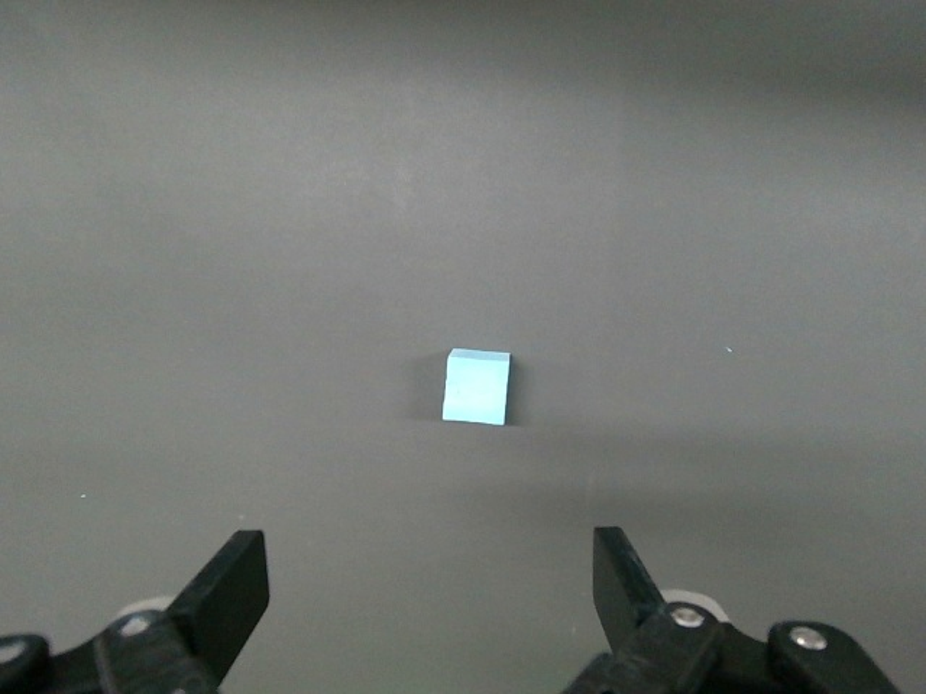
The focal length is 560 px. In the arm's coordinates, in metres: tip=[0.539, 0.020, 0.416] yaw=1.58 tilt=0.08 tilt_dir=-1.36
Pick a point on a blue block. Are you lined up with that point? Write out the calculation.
Blue block: at (475, 388)
Spot straight below the gripper: (487, 380)
Gap right in the picture ≈ -0.011 m
Gap up in the picture ≈ -0.007 m
Picture right, in the arm's axes = (cos(yaw), sin(yaw)) = (cos(1.58), sin(1.58)) = (-0.009, 1.000)
Picture up, in the arm's axes = (-sin(yaw), cos(yaw)) = (-1.000, -0.009)
Move = gap right · picture right + gap up · picture up = -0.011 · (-0.009, 1.000) + (-0.007) · (-1.000, -0.009) = (0.007, -0.011) m
Goal = tip + move = (0.539, 0.020) + (0.007, -0.011) = (0.546, 0.009) m
Distance to move = √(0.007² + (-0.011)²) = 0.013 m
Lined up (within 0.02 m)? 0.013 < 0.02, so yes
